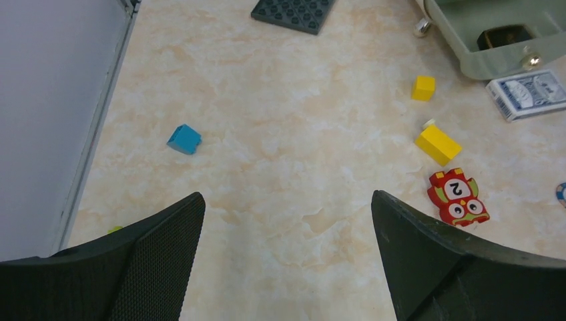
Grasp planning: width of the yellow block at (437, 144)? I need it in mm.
33 mm.
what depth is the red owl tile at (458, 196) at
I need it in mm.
348 mm.
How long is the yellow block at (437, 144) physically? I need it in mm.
52 mm.
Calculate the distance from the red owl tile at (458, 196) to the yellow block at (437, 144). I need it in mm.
70 mm.
